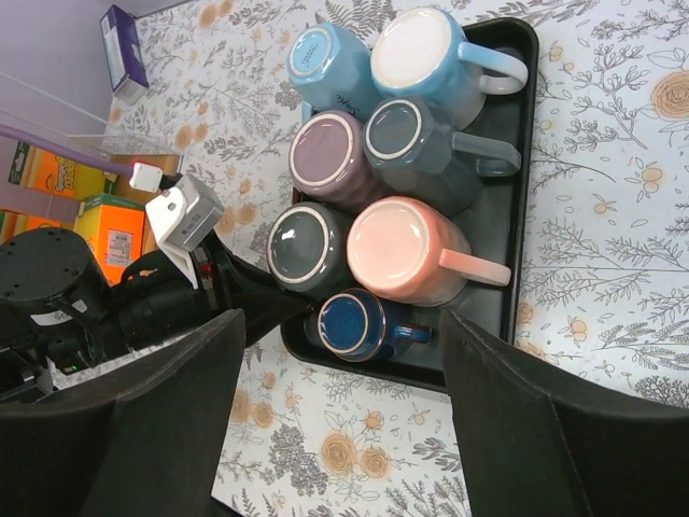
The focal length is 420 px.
[request] If you convert top-origin pixel y to y-up coordinates using y' = height - y, which has the smaller y', the pink mug at column 407, row 253 or the light blue mug at column 424, row 56?
[reply] The pink mug.
[request] In image coordinates where y increases downward, which object has the smaller y value: the pink mug at column 407, row 253 or the light blue mug at column 424, row 56?
[reply] The light blue mug.
